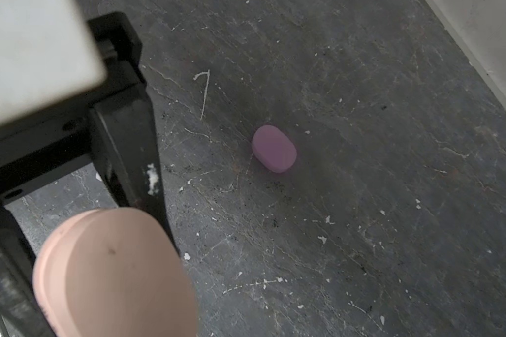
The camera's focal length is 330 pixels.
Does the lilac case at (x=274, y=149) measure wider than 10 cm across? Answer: Nope.
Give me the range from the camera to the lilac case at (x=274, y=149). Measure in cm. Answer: Approx. 40.4 cm.
